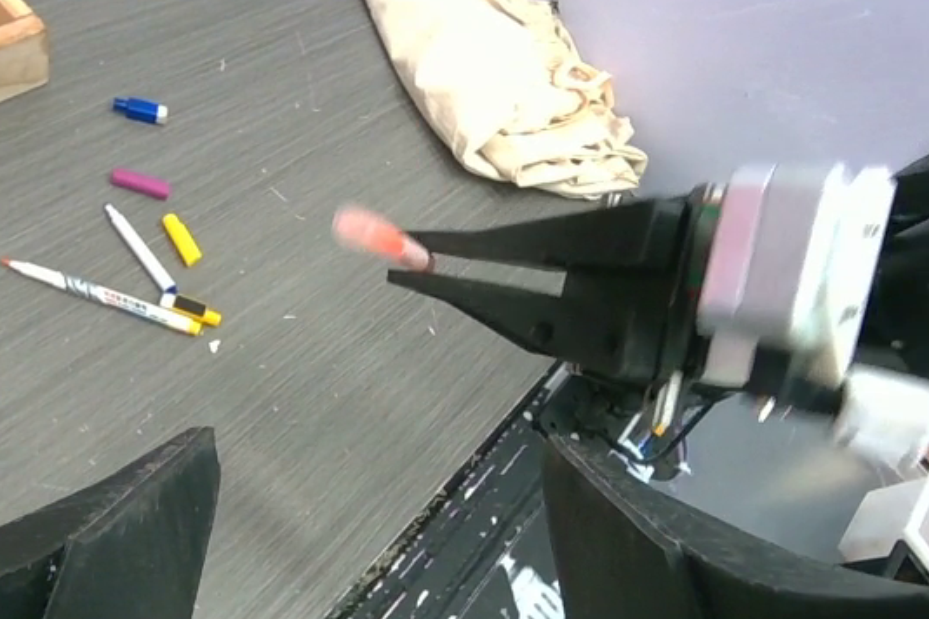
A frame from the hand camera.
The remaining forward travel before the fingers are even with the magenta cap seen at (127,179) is 34.6 centimetres.
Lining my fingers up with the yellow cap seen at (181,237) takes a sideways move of 15.3 centimetres left.
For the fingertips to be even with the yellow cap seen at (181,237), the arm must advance 31.3 centimetres.
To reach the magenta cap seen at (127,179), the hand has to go left.
